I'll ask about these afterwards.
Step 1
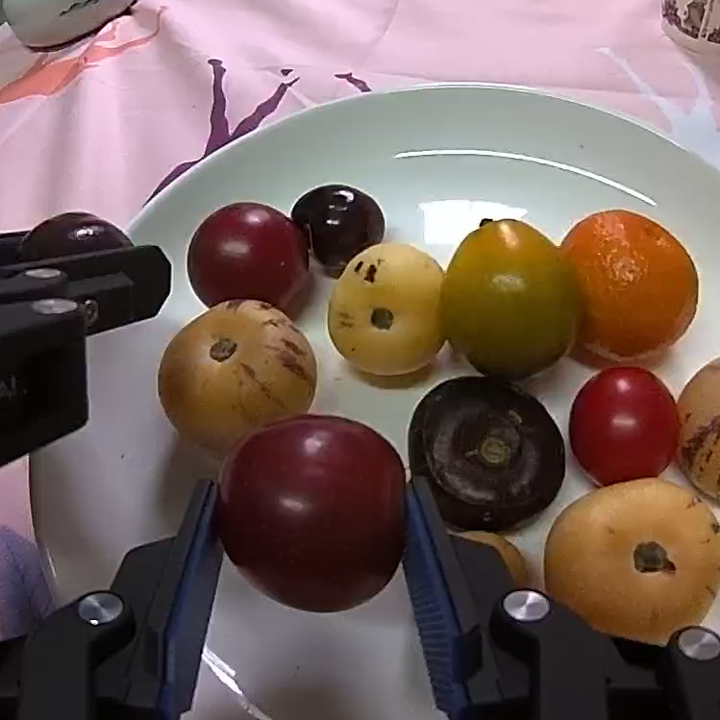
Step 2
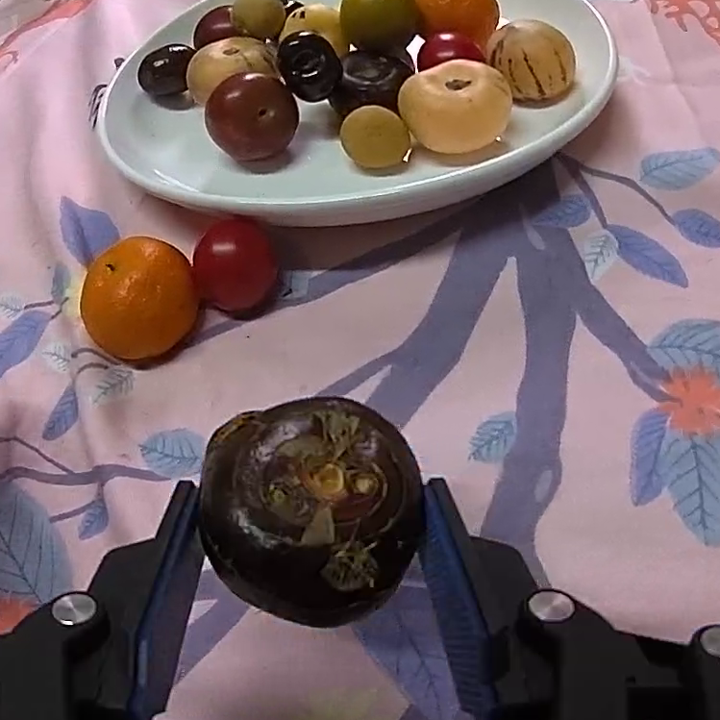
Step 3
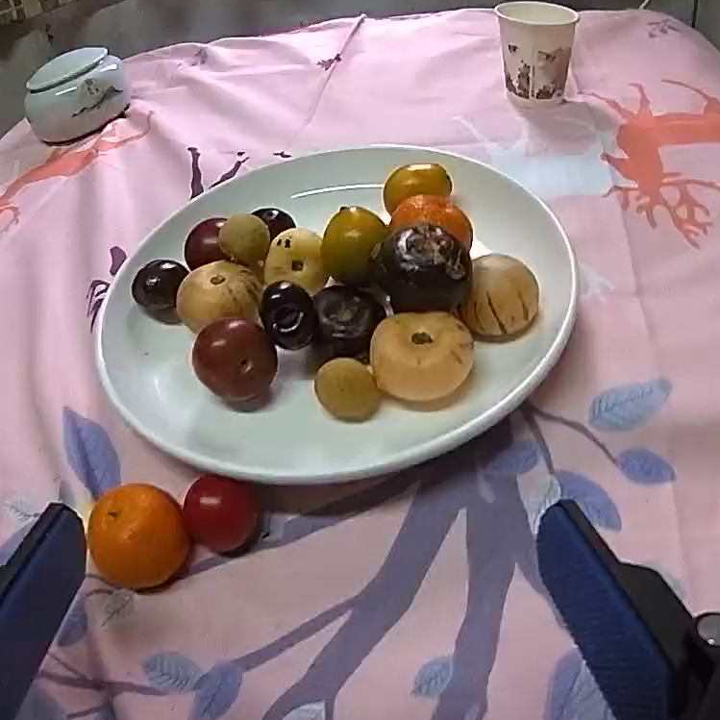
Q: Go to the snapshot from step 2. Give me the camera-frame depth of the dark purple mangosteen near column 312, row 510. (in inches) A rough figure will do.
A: 4
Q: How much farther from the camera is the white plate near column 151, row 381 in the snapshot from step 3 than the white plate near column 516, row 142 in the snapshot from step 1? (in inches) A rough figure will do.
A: 3
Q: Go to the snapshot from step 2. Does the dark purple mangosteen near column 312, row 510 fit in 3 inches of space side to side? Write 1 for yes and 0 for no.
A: 1
